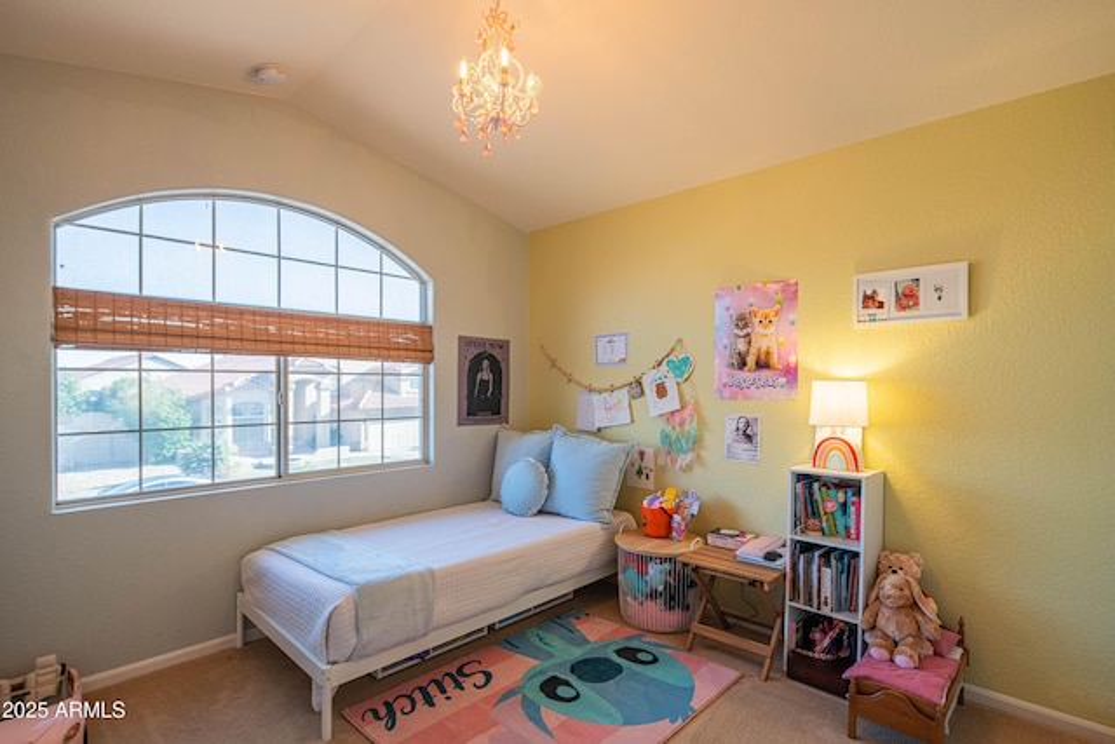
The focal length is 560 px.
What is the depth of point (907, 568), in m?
2.355
